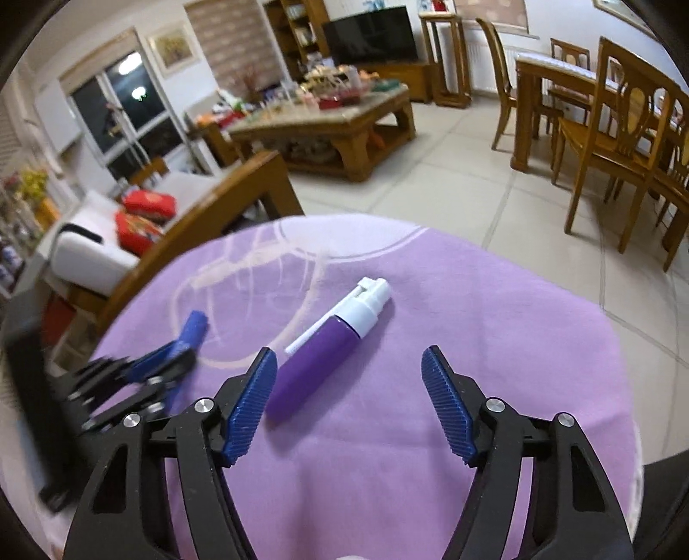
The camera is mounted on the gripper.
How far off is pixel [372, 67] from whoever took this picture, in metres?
2.258

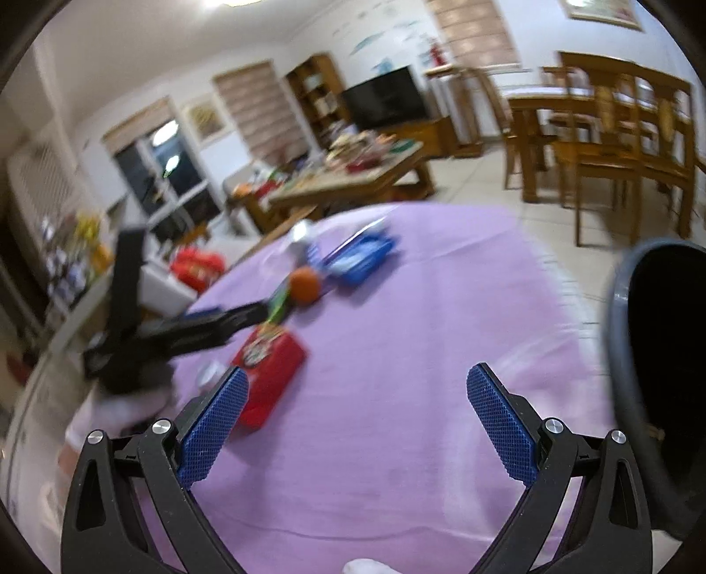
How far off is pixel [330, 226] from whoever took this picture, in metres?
0.437

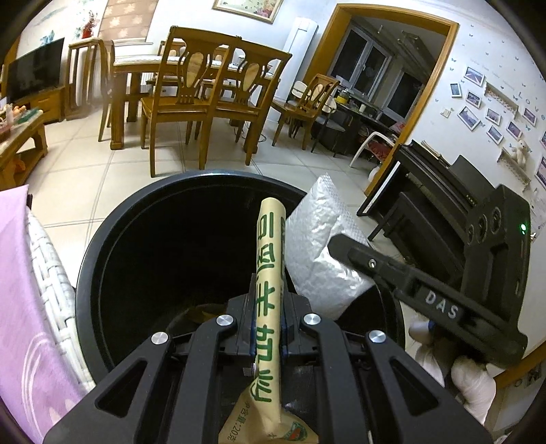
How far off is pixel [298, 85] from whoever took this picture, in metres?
2.525

